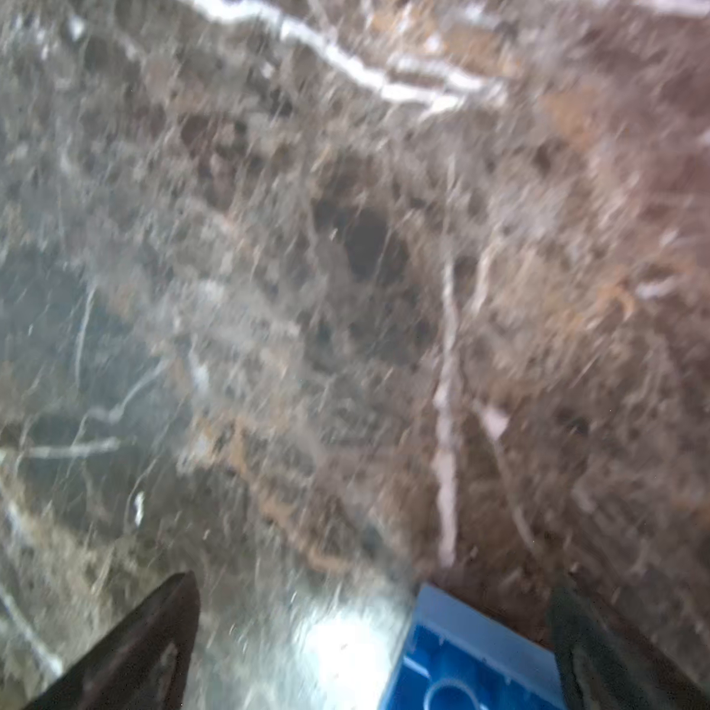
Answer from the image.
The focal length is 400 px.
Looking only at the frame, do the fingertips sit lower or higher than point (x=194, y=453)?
In the frame, the fingertips appear lower than point (x=194, y=453).
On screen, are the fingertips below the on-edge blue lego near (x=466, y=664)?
No.
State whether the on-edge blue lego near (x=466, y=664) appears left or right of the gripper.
Pretty sure it's right.
